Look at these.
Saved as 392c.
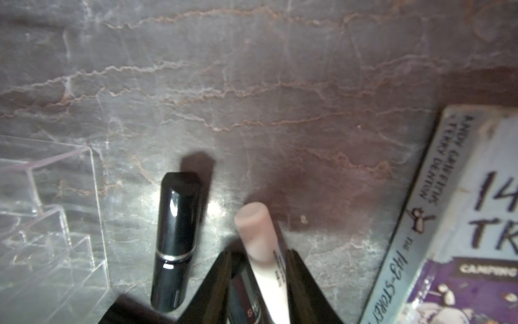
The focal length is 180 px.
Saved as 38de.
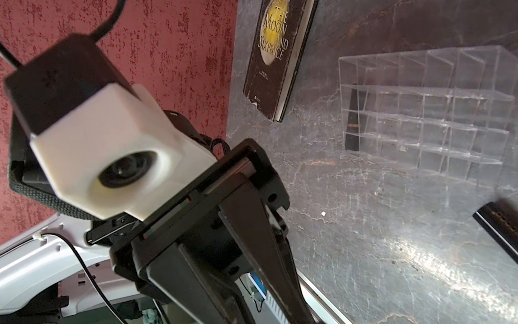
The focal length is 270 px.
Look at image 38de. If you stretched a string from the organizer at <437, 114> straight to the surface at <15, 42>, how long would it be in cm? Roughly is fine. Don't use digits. seventy-two centimetres
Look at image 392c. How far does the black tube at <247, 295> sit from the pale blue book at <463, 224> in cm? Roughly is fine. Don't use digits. eleven centimetres
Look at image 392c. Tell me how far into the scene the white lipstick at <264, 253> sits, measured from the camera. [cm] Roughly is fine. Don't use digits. nine centimetres
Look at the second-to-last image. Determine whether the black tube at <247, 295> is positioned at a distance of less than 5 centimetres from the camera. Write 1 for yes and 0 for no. 0
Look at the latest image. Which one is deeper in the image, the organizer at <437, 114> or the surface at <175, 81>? the surface at <175, 81>
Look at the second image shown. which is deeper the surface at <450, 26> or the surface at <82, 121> the surface at <450, 26>
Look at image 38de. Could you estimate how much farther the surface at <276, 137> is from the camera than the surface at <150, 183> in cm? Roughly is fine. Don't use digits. forty-two centimetres
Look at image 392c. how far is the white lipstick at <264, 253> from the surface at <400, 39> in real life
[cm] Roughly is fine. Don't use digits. eleven centimetres
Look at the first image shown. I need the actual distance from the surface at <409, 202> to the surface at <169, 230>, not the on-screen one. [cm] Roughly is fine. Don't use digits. thirteen centimetres
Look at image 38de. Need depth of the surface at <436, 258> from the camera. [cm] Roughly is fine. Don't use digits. twenty-seven centimetres
